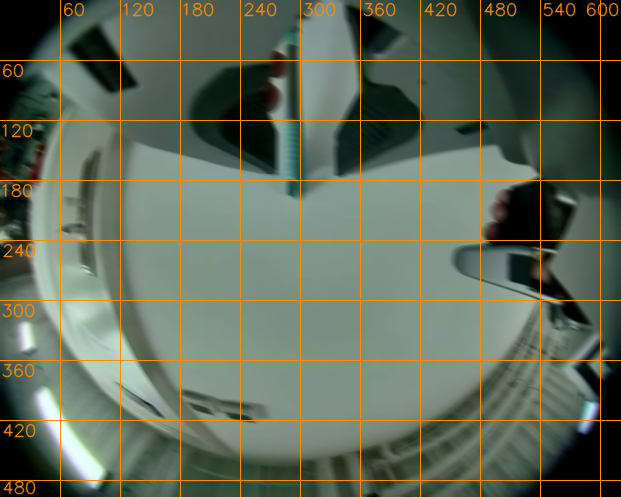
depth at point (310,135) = 18 cm
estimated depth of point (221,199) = 19 cm
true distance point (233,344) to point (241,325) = 5 cm
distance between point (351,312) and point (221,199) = 27 cm
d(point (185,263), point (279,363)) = 24 cm
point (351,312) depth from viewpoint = 22 cm
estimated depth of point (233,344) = 22 cm
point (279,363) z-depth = 23 cm
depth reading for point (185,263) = 20 cm
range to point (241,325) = 21 cm
